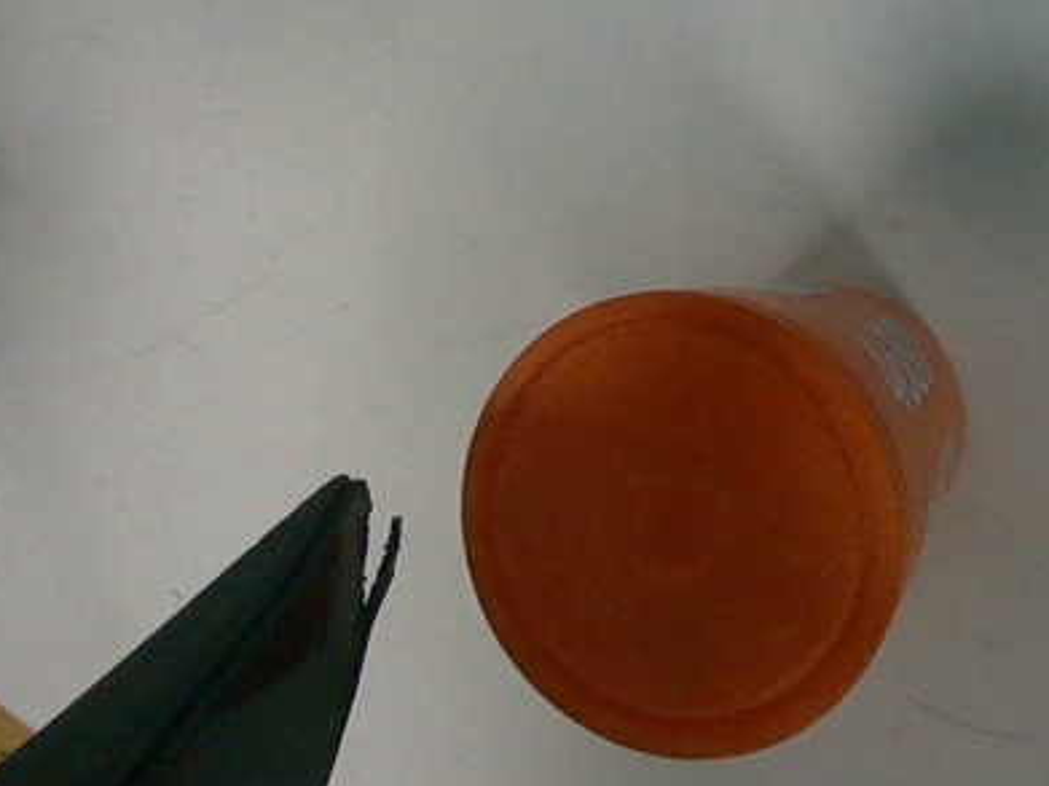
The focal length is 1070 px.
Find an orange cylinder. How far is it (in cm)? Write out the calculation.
Pixel: (704, 481)
Endpoints: (712, 293), (712, 755)
Size in the image = 755 - 293 = 462 px
Real size ≈ 4.5 cm
Depth = focal length · real size / size in the image = 1070 · 4.5 / 462 = 10.4 cm
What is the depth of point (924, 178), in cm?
17.7
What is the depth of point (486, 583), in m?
0.111
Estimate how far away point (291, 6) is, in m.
0.218
